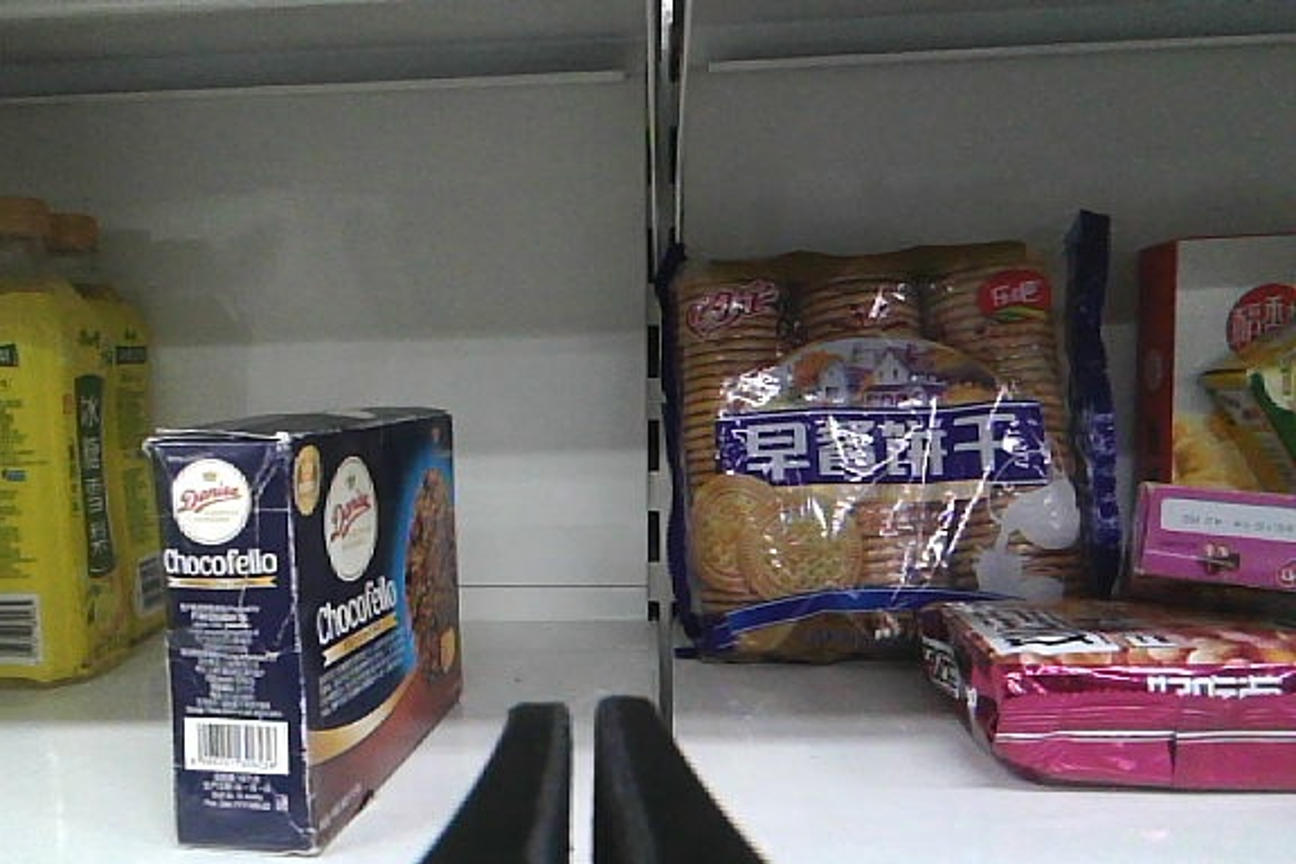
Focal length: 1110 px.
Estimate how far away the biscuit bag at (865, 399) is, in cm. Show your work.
True size: about 17.9 cm
Edge pixels: (854, 257), (886, 654)
Size in pixels = sqrt((886 - 854)^2 + (654 - 257)^2) = 398 px
Depth = focal length * true size / size in pixels = 1110 * 17.9 / 398 = 49.9 cm
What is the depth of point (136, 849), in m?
0.328
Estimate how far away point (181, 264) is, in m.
0.593
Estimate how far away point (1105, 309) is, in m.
0.543
